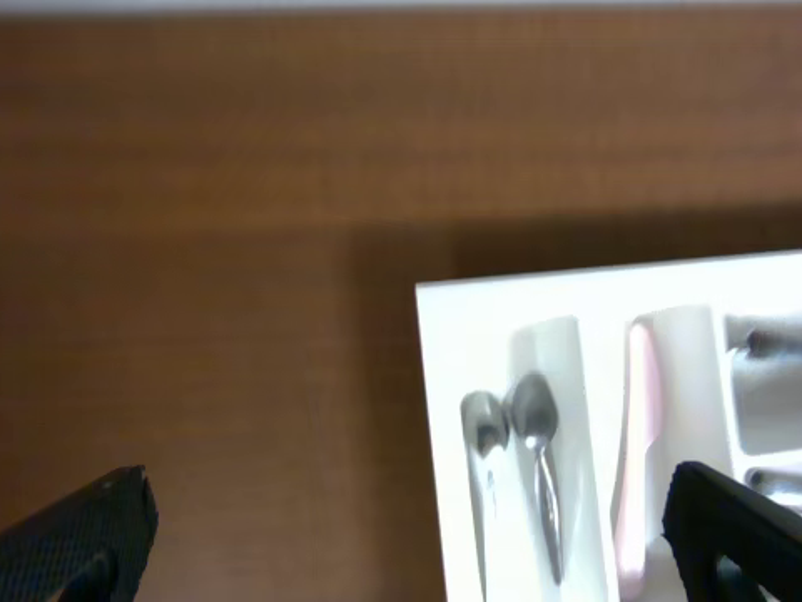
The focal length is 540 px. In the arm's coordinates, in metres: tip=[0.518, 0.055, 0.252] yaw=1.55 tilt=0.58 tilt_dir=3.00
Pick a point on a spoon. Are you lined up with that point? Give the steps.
Spoon: at (533, 398)
Where the gripper would land: (382, 402)
Offset right in the image ≈ 0.098 m
Offset up in the image ≈ 0.003 m
Image right, in the arm's axes = (cos(yaw), sin(yaw)) = (cos(1.55), sin(1.55)) = (0.021, 1.000)
Image up, in the arm's axes = (-sin(yaw), cos(yaw)) = (-1.000, 0.021)
Move = offset right * image right + offset up * image up = 0.098 * (0.021, 1.000) + 0.003 * (-1.000, 0.021) = (-0.001, 0.098) m
New position = tip + move = (0.518, 0.055) + (-0.001, 0.098) = (0.517, 0.153) m
Length of the move = sqrt((-0.001)^2 + 0.098^2) = 0.098 m
Lined up (within 0.02 m)? 0.098 >= 0.02, so no
